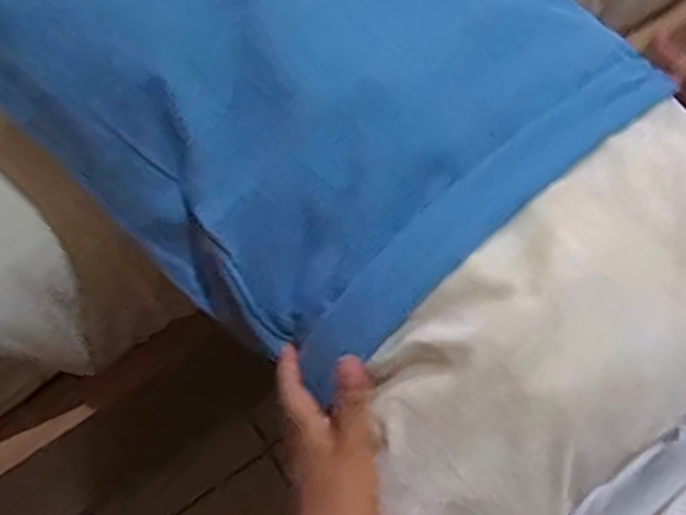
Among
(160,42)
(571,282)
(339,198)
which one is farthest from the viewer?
(160,42)

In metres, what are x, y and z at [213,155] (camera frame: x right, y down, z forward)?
(-0.081, -0.068, 0.475)

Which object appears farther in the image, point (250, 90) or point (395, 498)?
point (250, 90)

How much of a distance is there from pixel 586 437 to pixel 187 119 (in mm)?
332

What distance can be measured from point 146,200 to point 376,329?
0.189 meters

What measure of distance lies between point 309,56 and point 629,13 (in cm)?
53.9

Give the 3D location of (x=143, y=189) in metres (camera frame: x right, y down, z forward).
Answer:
(-0.132, -0.048, 0.503)

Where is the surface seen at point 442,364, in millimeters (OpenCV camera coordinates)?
(62, 64, 399)

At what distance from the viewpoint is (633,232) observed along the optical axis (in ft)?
1.248

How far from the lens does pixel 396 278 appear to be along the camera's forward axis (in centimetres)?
43.9

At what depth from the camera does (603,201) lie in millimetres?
396

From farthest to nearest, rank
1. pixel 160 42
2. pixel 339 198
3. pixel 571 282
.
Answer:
pixel 160 42 → pixel 339 198 → pixel 571 282

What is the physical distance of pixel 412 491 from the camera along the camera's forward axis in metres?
0.400

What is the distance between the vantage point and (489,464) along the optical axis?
15.21 inches

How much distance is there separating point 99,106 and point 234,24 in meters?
0.109

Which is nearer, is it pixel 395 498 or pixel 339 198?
pixel 395 498

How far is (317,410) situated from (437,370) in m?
0.077

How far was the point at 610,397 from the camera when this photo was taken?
0.377 metres

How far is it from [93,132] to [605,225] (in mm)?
355

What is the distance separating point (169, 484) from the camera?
94.4 cm

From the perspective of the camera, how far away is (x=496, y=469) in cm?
38.6

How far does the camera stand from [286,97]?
46.2 cm

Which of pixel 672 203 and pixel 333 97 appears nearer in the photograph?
pixel 672 203
